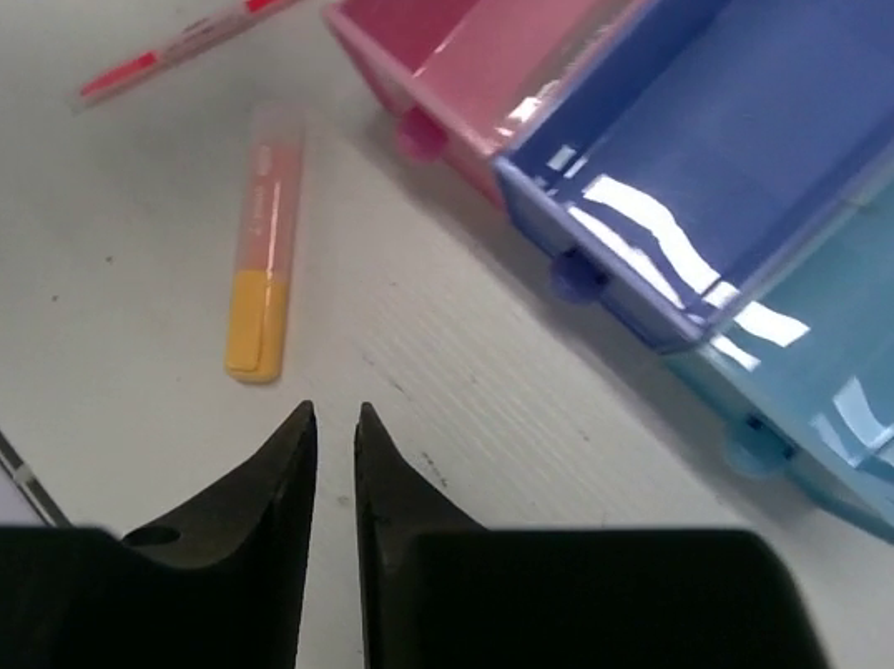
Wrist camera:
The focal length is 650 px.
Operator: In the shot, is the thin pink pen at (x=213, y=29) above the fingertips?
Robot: Yes.
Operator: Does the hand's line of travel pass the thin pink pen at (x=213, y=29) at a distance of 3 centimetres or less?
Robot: No
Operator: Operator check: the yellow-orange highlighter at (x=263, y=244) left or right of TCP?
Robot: I'm going with left.
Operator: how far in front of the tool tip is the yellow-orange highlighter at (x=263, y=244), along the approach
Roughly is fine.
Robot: It's 12 centimetres.
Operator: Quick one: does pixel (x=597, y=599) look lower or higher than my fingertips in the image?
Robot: In the image, pixel (x=597, y=599) appears lower than the fingertips.
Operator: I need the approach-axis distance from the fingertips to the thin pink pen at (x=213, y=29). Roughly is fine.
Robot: 21 centimetres forward.
